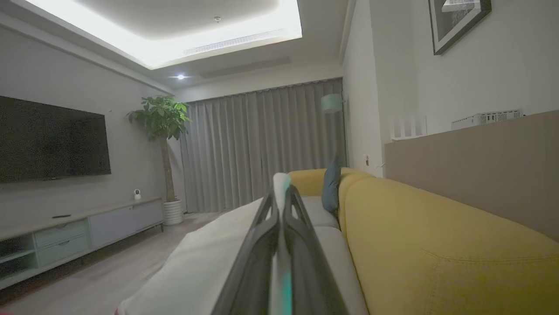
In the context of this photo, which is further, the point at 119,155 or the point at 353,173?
the point at 119,155

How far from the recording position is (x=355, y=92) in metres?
2.42

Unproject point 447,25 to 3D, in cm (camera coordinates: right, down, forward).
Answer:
(85.8, -76.5, 105.2)

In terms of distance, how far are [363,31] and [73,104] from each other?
3.05 meters

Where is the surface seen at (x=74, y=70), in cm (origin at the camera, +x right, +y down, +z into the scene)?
(-230.0, -116.9, 229.2)

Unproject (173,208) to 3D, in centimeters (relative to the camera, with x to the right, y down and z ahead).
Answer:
(-163.0, 50.9, 326.7)

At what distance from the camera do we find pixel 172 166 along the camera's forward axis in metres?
3.71

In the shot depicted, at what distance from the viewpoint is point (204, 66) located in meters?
3.35

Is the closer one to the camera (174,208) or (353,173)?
(353,173)

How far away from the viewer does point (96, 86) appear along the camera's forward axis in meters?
2.54

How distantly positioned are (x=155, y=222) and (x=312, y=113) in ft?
9.42

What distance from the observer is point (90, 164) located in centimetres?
231.9

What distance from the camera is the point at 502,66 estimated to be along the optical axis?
77.8 cm

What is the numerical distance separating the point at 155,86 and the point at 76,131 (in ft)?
5.27

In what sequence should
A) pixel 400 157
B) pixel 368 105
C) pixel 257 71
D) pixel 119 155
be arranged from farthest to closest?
1. pixel 257 71
2. pixel 119 155
3. pixel 368 105
4. pixel 400 157

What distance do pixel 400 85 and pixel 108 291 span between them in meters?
2.62

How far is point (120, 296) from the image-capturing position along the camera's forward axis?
1458 millimetres

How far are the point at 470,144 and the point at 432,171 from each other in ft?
0.89

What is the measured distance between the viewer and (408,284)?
1.340ft

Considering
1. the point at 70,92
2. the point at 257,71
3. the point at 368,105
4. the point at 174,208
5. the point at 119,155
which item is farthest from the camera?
the point at 257,71

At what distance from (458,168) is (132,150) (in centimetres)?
352.1

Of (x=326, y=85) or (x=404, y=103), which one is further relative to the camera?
(x=326, y=85)

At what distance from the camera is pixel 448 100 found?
1160mm
